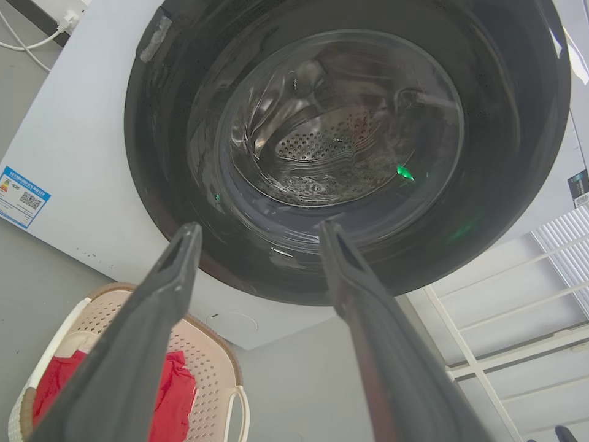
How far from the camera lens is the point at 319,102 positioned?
0.396 meters

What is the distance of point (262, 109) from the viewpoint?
0.392m

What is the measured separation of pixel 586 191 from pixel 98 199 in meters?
0.710

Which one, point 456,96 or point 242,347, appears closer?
point 456,96

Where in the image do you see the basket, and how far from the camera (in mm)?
(211, 368), 549 mm

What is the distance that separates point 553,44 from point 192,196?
417mm

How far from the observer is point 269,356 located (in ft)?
2.718

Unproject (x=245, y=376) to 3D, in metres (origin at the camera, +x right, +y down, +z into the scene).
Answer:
(-0.117, 0.373, 0.723)

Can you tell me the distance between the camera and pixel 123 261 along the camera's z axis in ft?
1.714

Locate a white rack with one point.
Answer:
[550,318]

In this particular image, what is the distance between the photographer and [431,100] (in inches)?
14.03

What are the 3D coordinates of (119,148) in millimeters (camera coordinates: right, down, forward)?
(-228, -94, 371)

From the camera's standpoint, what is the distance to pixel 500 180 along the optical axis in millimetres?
379

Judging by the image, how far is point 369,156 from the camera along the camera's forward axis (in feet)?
1.479

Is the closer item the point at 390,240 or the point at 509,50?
the point at 509,50

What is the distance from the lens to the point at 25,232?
1.632 feet

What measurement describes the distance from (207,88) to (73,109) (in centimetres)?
17.6

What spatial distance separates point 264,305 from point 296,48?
461mm

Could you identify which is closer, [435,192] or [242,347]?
[435,192]
